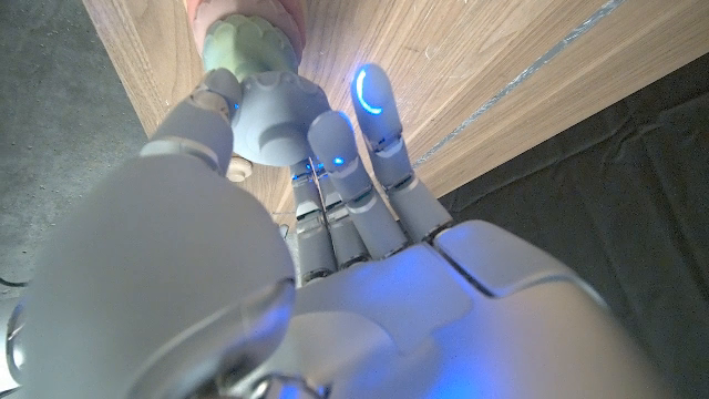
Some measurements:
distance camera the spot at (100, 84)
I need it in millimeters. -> Around 912mm
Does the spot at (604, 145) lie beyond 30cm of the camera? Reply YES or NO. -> YES
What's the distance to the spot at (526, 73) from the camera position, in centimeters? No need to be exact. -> Around 33cm
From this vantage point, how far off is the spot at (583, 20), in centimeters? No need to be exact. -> Around 27cm
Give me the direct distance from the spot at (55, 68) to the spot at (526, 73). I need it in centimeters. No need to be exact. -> Around 141cm
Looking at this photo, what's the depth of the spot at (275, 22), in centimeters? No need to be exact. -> Around 17cm
